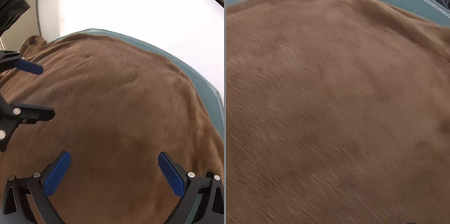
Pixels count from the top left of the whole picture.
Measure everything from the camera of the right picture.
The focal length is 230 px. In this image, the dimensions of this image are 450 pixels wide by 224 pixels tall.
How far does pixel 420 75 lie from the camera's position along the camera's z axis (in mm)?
233

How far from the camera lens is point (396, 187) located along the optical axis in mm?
150

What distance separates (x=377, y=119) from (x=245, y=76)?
0.124 m

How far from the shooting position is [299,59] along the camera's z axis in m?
0.223

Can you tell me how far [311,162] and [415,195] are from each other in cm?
7.7

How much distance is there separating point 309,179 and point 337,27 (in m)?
0.195

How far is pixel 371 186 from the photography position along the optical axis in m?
0.148

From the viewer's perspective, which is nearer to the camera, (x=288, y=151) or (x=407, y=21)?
(x=288, y=151)

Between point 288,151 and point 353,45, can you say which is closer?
point 288,151

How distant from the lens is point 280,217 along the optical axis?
12.7 cm

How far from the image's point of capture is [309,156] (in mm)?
157

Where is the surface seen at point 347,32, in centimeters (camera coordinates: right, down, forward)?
(1.3, -9.5, 26.6)

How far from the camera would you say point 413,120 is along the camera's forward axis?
0.629 ft

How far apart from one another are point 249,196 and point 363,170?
0.257ft

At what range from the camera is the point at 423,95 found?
213 mm

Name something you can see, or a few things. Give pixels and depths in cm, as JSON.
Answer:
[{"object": "brown fleece garment", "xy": [306, 146], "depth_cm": 16.2}]

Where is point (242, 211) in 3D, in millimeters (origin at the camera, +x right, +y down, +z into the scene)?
(-59, 61, 125)
